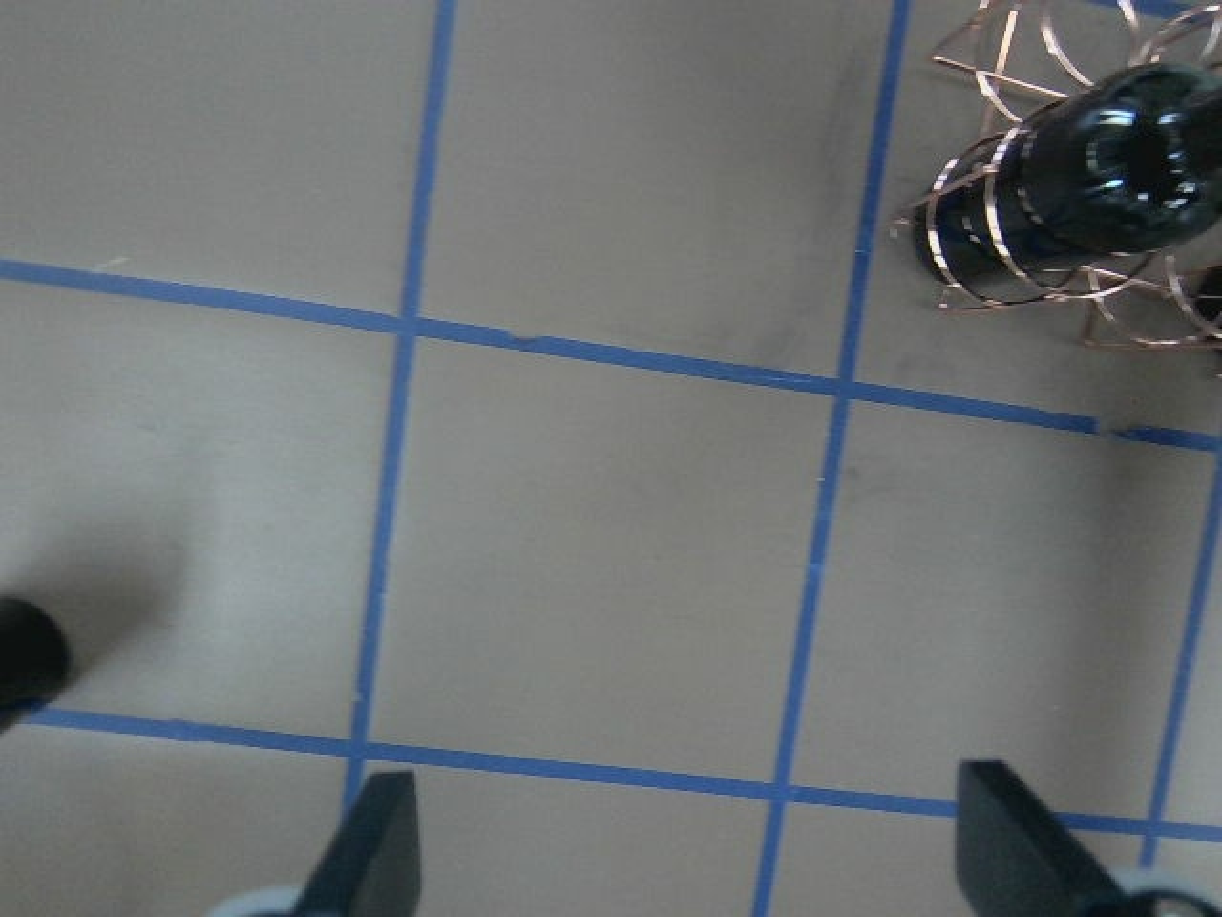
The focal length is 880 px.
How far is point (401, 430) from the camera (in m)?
0.48
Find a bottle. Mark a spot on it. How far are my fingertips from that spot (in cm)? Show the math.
Where the fingertips would meet: at (682, 785), depth: about 16.0 cm
Bottle: at (1114, 170), depth: about 33.0 cm
Ahead = object depth - fingertip depth = 33.0 - 16.0 = 17.0 cm
Right of the fingertips: about 17.4 cm
Down from the fingertips: about -16.6 cm
Total distance = sqrt(ahead^2 + right^2 + down^2) = sqrt(17.0^2 + 17.4^2 + (-16.6)^2) = 29.5 cm
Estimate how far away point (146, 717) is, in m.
0.48
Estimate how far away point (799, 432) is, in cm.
49.9
